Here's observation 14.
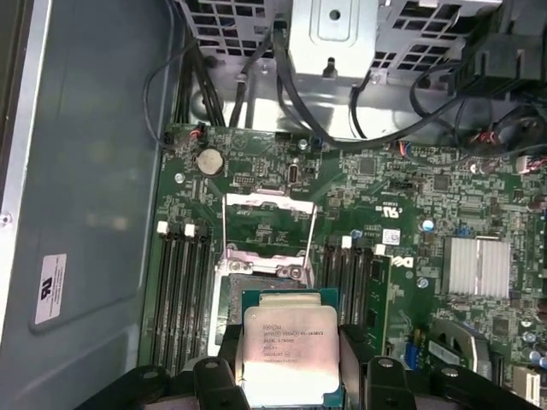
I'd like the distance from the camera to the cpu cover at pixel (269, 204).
10.4 inches

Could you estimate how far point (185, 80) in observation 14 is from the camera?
11.4 inches

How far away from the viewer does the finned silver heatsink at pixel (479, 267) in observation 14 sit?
9.7 inches

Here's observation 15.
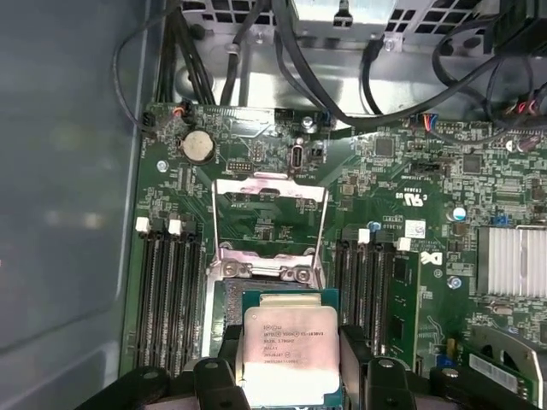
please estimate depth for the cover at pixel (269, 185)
8.8 inches

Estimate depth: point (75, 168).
6.4 inches

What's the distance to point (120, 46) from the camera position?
7.6 inches

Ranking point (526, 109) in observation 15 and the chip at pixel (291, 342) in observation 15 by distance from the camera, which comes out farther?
point (526, 109) in observation 15

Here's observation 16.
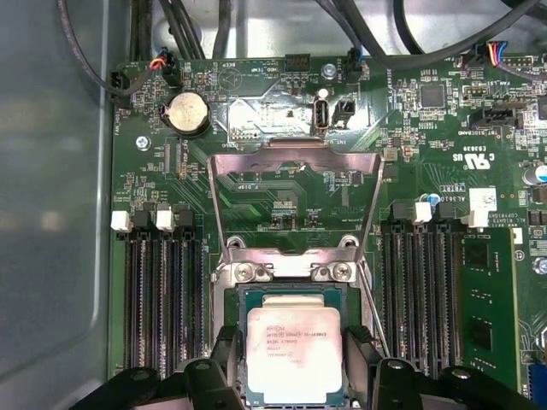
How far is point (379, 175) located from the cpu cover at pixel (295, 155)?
1.7 inches

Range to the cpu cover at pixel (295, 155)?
6.7 inches

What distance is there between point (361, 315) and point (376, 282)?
0.7 inches

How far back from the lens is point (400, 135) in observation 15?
8.9 inches

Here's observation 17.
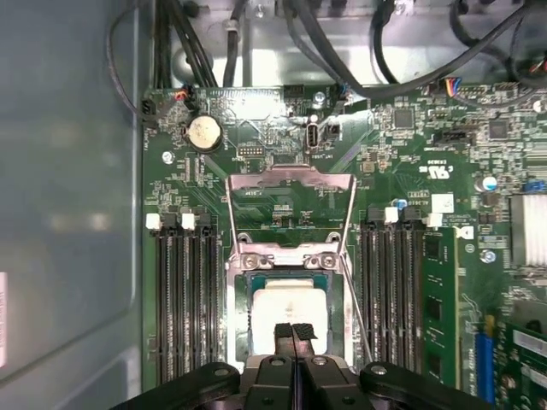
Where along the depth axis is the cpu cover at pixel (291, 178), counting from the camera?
8.1 inches

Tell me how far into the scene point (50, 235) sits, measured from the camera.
5.1 inches

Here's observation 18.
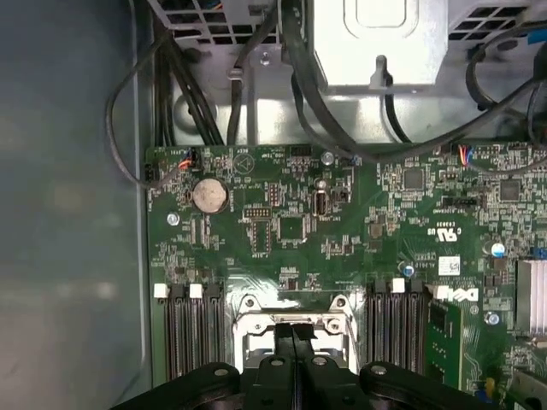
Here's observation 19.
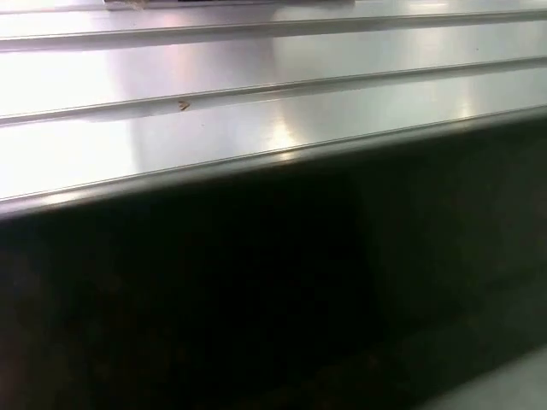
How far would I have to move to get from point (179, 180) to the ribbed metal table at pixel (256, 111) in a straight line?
2.4 inches

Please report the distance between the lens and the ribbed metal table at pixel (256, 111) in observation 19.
8.0 inches

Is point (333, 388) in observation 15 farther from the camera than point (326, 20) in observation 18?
yes

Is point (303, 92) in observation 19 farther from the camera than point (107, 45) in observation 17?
yes

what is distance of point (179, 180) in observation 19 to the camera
7.4 inches

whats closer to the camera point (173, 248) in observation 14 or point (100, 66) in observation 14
point (100, 66) in observation 14

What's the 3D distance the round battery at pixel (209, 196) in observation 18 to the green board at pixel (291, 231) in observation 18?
2.1 inches

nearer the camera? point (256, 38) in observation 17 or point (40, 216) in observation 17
point (40, 216) in observation 17

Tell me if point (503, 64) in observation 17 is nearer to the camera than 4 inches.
no

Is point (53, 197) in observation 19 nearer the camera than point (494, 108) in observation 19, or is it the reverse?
point (53, 197) in observation 19

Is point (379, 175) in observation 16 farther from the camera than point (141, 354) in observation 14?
no

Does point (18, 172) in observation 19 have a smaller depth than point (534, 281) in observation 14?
yes

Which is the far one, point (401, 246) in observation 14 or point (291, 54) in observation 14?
point (401, 246) in observation 14

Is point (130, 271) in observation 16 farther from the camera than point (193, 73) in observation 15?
no

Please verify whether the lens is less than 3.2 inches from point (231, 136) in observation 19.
no

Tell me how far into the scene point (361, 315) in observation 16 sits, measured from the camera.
6.3 inches

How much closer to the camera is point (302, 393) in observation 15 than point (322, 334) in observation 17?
1.7 inches

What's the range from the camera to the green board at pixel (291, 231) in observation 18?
8.2 inches

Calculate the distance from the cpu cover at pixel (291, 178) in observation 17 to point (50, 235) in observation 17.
5.0 inches

